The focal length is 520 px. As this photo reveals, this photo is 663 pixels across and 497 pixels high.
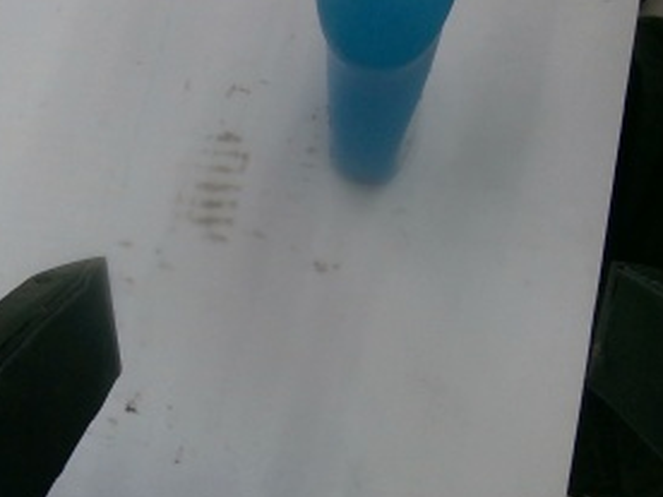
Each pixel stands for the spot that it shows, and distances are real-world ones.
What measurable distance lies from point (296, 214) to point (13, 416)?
27.0 centimetres

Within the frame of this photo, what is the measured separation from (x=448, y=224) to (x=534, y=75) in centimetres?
11.2

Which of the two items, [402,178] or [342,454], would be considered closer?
[342,454]

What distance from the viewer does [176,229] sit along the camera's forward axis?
0.328m

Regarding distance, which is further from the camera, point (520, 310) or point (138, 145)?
point (138, 145)

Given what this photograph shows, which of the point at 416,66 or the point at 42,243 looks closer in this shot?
the point at 416,66

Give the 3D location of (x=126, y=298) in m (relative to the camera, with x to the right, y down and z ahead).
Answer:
(-0.130, 0.032, 0.321)

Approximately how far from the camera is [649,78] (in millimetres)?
431

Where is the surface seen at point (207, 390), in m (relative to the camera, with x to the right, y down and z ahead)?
(-0.075, 0.086, 0.310)

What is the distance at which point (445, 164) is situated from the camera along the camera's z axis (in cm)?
33.0

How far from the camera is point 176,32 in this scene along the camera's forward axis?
352 millimetres

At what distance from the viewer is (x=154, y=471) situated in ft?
0.990

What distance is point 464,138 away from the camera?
1.094 ft

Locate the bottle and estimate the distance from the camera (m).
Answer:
[380,82], 0.200 m

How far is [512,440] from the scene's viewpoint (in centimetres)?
30.1

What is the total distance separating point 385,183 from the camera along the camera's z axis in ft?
1.080

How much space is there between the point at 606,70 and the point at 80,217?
1.141 feet

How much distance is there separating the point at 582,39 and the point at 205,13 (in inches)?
9.72
